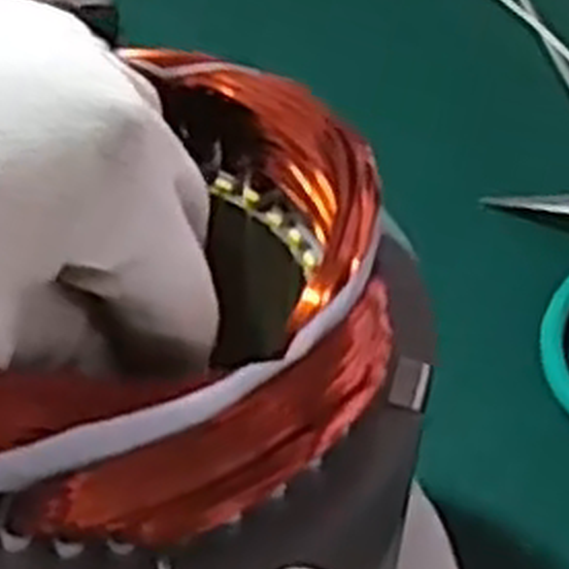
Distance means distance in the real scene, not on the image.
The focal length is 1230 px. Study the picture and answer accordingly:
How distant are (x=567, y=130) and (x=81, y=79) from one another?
17.99 inches

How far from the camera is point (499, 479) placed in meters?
0.432

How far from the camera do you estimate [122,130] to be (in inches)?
8.65

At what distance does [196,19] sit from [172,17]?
1.4cm

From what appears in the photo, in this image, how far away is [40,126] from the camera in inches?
8.26

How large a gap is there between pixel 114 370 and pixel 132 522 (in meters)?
0.033

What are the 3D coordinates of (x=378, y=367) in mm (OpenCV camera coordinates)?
(20, 18, 266)

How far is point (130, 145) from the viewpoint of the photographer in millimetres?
225

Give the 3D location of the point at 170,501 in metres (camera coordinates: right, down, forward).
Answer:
(-0.022, 0.043, 0.246)

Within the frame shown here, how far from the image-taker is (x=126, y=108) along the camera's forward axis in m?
0.221

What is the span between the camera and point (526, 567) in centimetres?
40.9

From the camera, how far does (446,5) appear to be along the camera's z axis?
677mm

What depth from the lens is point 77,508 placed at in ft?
0.806

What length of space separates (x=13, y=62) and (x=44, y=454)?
0.237ft

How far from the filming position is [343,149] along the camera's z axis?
276mm

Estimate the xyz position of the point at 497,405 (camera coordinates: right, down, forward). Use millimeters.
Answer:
(79, 45, 452)

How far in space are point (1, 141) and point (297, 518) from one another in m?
0.109

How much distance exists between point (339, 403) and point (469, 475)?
18.6 centimetres
